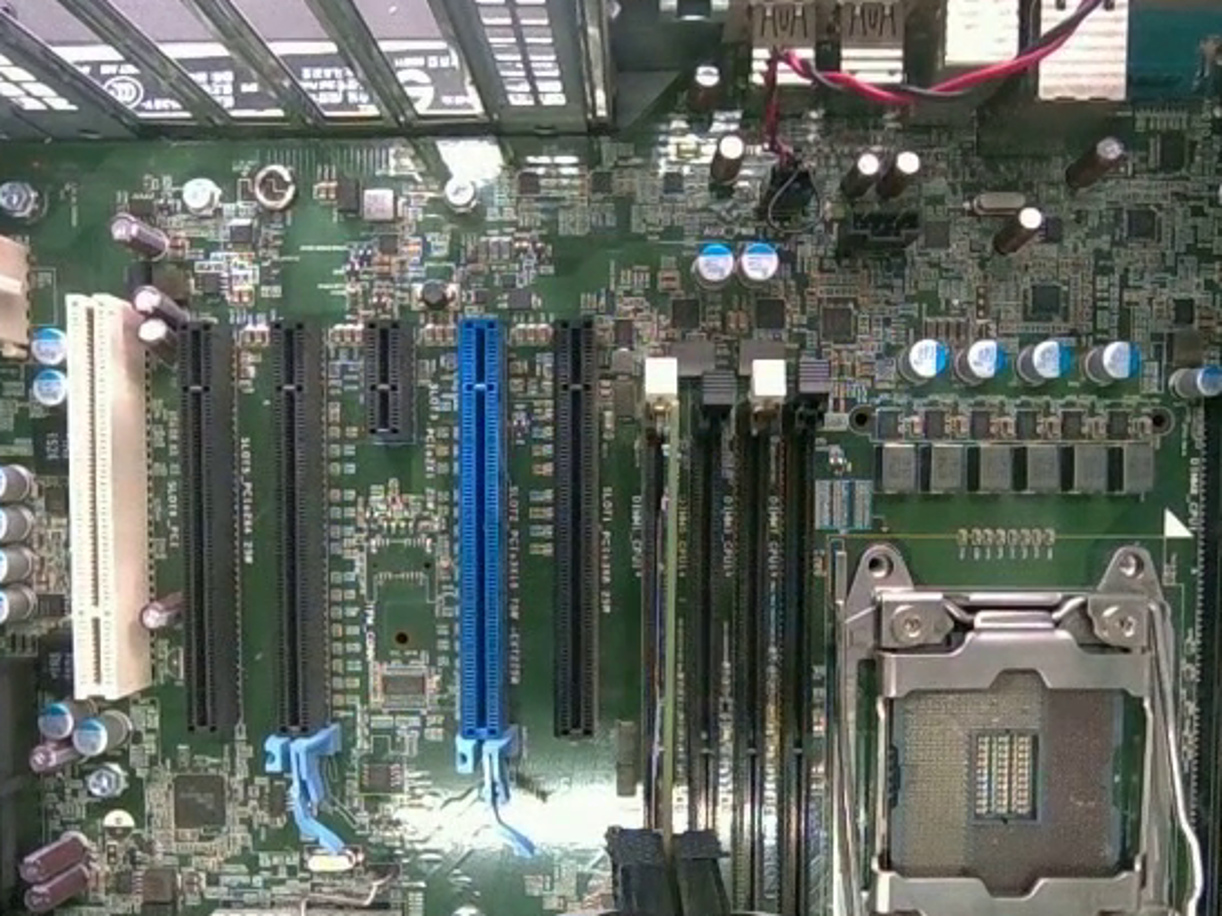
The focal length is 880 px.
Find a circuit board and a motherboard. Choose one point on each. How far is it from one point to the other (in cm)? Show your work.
Circuit board: pixel (1008, 485), depth: about 19.2 cm
Motherboard: pixel (680, 488), depth: about 19.5 cm
Offset across the image: about 7.2 cm
Depth offset = 19.5 - 19.2 = 0.3 cm
Total distance = sqrt(offset across the image^2 + depth offset^2) = sqrt(7.2^2 + 0.3^2) = 7.2 cm
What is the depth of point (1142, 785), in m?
0.20
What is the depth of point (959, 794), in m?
0.20
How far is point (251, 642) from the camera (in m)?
0.20
